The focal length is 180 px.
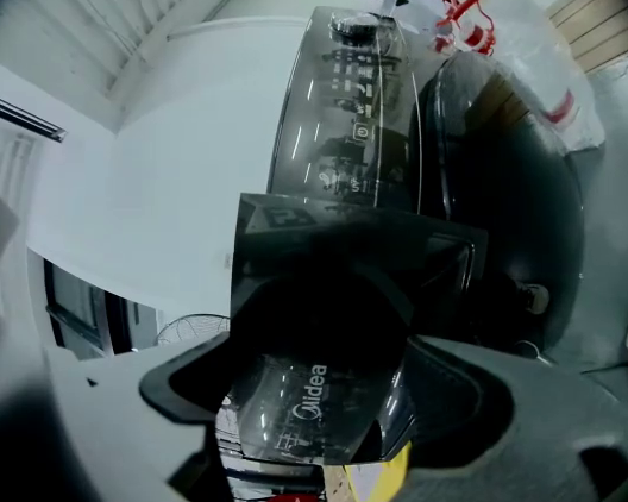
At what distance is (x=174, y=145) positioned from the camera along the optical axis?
2.859 feet

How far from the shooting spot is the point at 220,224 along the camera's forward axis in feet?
3.05

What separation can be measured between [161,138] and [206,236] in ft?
2.57

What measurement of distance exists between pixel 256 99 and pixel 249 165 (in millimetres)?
493

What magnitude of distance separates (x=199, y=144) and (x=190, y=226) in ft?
1.68

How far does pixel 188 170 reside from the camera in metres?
0.89

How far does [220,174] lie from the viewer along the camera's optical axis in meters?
0.92

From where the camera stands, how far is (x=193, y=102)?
0.87 m

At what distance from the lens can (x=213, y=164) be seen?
90.8 centimetres

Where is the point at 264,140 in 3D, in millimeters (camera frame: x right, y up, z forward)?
(-290, 645, 935)

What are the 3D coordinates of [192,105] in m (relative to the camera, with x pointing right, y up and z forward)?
(-0.829, 0.989, 0.872)

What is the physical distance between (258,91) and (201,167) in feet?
2.09

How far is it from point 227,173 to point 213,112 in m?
0.47

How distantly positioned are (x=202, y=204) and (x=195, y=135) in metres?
0.47

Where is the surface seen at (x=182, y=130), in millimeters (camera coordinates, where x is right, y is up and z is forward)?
(-851, 780, 873)

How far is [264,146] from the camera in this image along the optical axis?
0.94 metres

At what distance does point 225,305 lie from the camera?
37.36 inches

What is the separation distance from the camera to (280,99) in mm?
936
